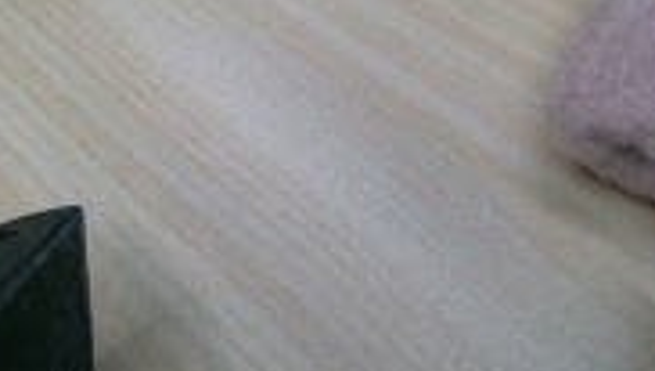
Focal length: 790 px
I want to know how far the point at (415, 189) is from the point at (16, 30). Give it in millimeters.

It's about 72 millimetres.

What depth does the camera see the point at (16, 30) at? Give it in millimeters.

Depth: 130 millimetres.

what is distance of the point at (419, 91) to the camera
Give it in millimeters.

I'd say 124 millimetres.

please estimate depth for the point at (113, 113)
Give it in millimeters.

122 millimetres.

Judging from the image, how far is the point at (347, 318) from the point at (113, 113)? Give it in millimeters.

Approximately 49 millimetres.

